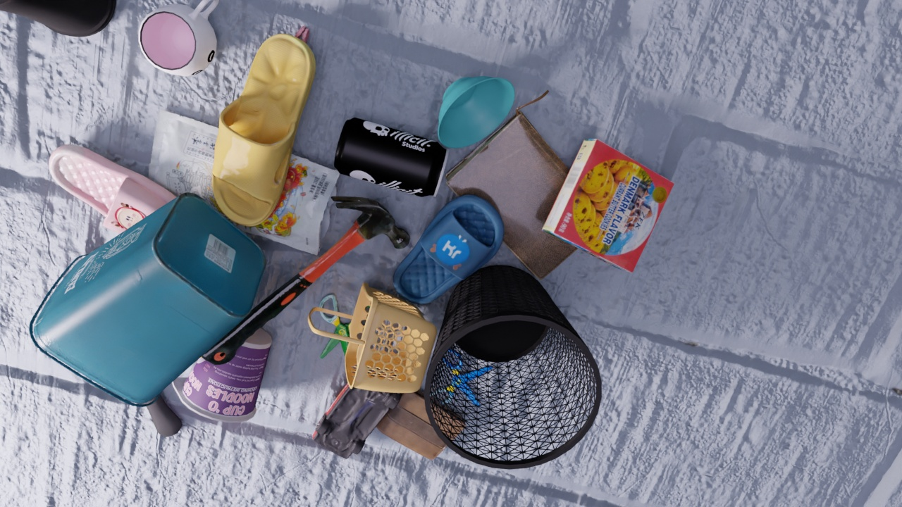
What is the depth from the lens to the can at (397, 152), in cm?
89.7
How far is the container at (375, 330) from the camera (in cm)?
91.8
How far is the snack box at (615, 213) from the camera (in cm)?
91.1
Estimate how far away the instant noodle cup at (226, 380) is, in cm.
99.7
